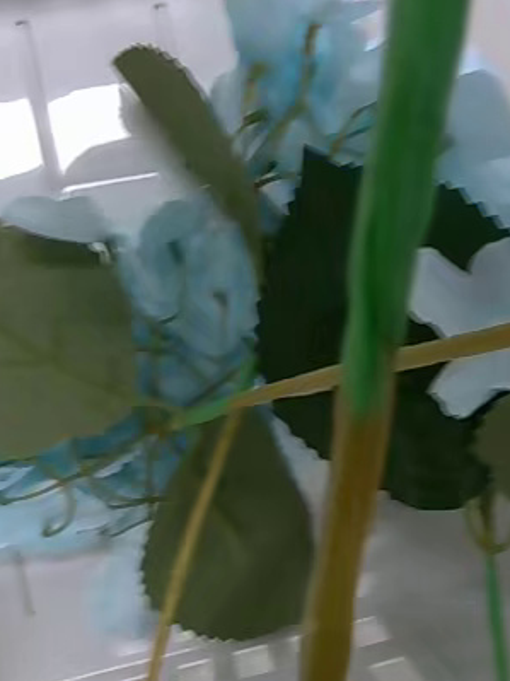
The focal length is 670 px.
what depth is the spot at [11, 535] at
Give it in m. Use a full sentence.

From the viewpoint of this photo, the spot at [11, 535] is 0.265 metres away.

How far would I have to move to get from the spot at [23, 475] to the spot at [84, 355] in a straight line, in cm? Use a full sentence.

The segment joining the spot at [23, 475] and the spot at [84, 355] has a length of 6.2 centimetres.

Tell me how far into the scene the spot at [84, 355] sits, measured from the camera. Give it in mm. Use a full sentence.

The z-distance from the camera to the spot at [84, 355] is 221 millimetres.

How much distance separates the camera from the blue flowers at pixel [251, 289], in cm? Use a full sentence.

Seen from the camera, the blue flowers at pixel [251, 289] lies at a depth of 25.1 centimetres.

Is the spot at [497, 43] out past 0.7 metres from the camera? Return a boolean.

false

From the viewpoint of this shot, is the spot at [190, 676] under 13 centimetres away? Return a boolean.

false

